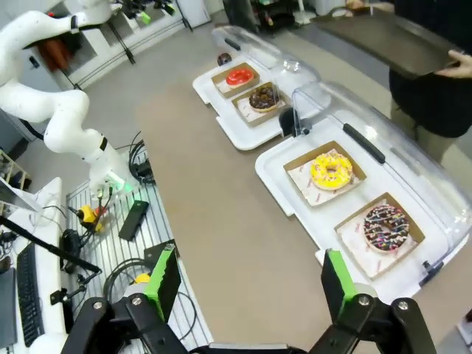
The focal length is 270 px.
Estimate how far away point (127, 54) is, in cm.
350.1
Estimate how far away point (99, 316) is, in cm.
8.5
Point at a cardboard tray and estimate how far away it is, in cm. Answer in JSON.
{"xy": [415, 232], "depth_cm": 42.5}
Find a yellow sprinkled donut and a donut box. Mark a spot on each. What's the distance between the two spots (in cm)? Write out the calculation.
Yellow sprinkled donut: at (332, 169), depth: about 58.0 cm
Donut box: at (376, 262), depth: about 44.6 cm
Gap across the image: about 18.9 cm
Depth gap = 58.0 - 44.6 = 13.4 cm
Straight-line distance = sqrt(gap across the image^2 + depth gap^2) = sqrt(18.9^2 + 13.4^2) = 23.2 cm
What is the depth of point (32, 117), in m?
0.651
